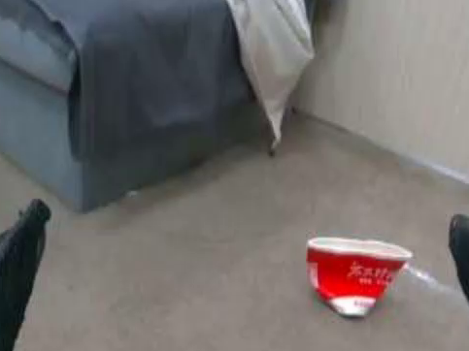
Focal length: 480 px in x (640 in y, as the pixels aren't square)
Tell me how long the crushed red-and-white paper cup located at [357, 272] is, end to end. 5.2 in
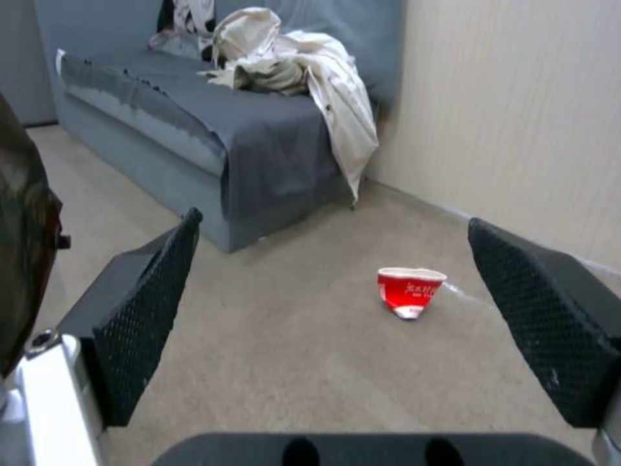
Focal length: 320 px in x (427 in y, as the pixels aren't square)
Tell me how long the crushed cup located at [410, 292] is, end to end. 5.0 in
